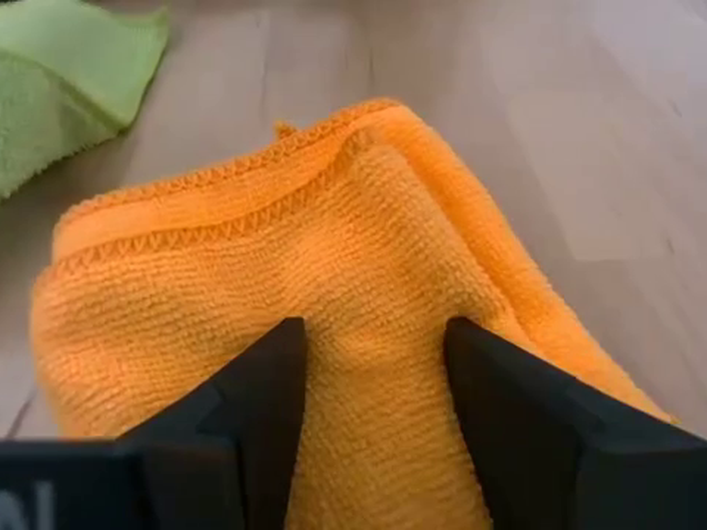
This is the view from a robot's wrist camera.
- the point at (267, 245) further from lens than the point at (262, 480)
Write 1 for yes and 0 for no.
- 1
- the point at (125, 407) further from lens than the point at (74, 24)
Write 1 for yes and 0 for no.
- 0
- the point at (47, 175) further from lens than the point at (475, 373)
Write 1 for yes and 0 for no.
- 1
